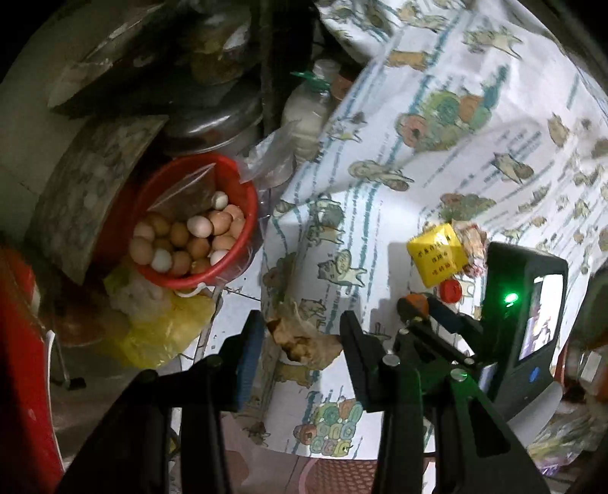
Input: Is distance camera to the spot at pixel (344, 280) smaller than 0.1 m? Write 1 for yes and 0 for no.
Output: 0
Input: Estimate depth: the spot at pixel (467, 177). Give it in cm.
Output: around 17.5 cm
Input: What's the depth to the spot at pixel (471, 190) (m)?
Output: around 0.188 m
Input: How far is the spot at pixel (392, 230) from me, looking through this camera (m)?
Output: around 0.254 m
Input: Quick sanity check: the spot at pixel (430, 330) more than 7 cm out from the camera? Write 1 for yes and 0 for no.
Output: 1
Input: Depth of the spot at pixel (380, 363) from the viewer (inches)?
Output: around 3.0 in
